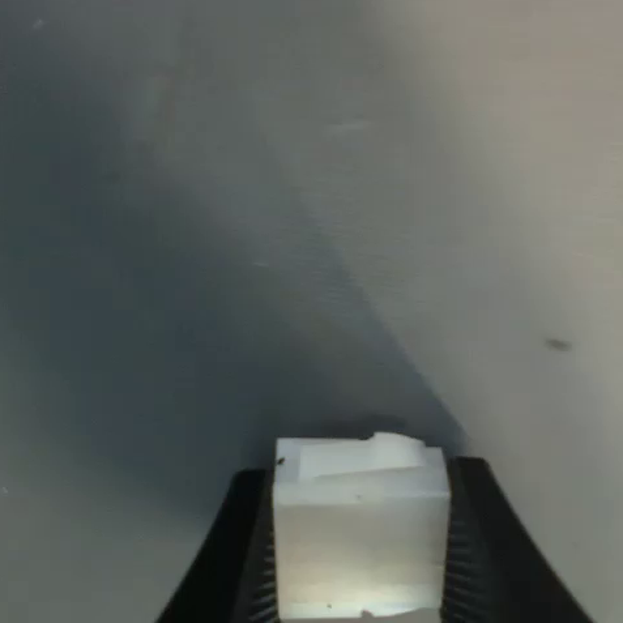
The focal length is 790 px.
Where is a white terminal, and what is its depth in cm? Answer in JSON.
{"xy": [361, 506], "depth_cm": 10.7}
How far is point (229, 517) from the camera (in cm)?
10.2
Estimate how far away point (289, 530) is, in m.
0.108
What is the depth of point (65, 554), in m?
0.130
